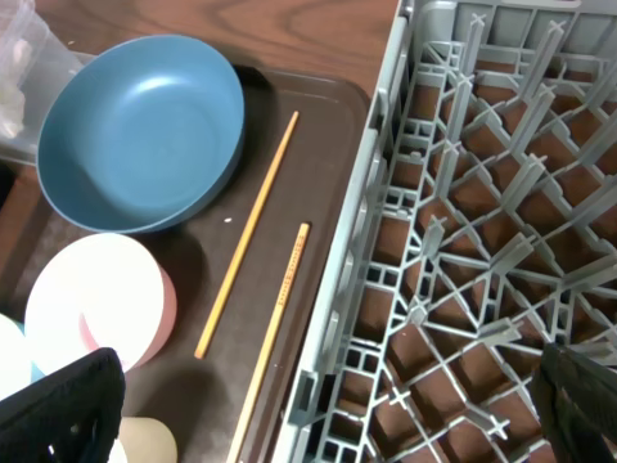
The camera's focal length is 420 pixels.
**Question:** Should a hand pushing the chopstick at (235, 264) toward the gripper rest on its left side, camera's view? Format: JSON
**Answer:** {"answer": "yes"}

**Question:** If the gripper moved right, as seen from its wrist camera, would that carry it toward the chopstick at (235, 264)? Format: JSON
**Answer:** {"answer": "no"}

